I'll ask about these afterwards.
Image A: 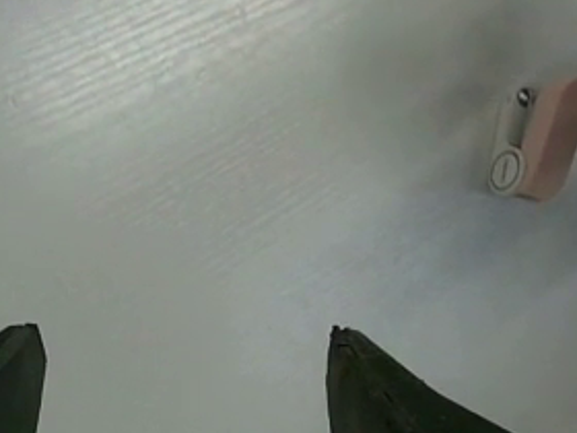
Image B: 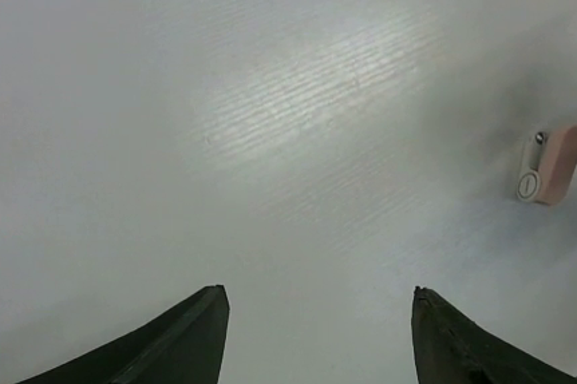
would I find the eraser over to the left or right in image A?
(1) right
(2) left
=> 1
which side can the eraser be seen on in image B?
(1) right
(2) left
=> 1
